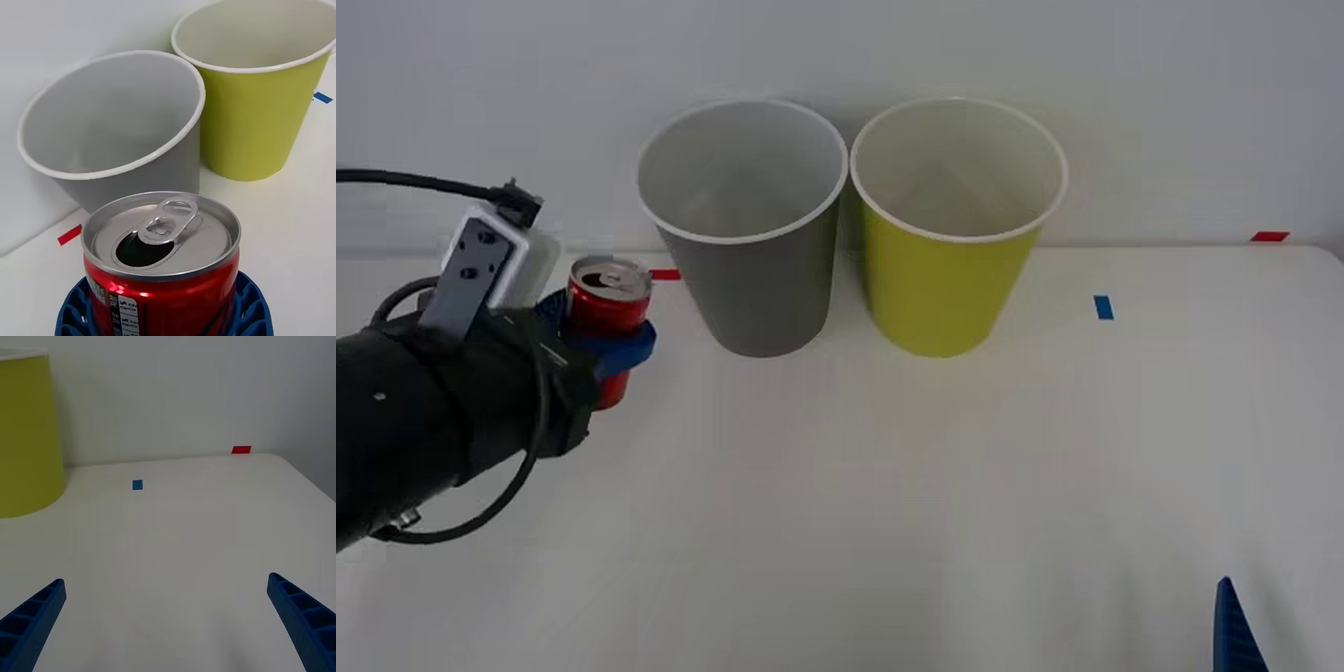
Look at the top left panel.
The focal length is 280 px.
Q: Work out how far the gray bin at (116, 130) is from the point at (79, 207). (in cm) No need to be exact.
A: It comes to 18 cm.
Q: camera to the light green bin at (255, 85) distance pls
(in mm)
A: About 307 mm.
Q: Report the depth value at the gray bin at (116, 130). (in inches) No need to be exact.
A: Estimated at 16 in.
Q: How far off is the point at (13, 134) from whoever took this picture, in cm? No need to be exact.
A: That's 36 cm.
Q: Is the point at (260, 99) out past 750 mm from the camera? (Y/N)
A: N
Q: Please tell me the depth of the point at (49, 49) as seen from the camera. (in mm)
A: Its depth is about 331 mm.
